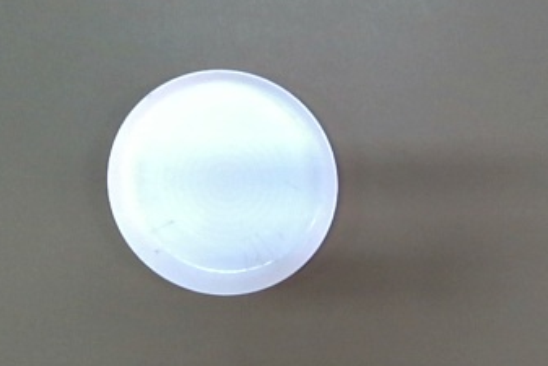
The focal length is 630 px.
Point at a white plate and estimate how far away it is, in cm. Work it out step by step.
Position in the image: (223, 171)
Edge pixels: (108, 182), (337, 182)
Span in the image = 337 - 108 = 229 px
Physical span ≈ 18.6 cm
Distance = focal length · physical span / span in the image = 630 · 18.6 / 229 = 51.2 cm
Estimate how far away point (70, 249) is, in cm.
53.2
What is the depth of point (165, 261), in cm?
52.7
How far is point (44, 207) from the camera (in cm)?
52.4
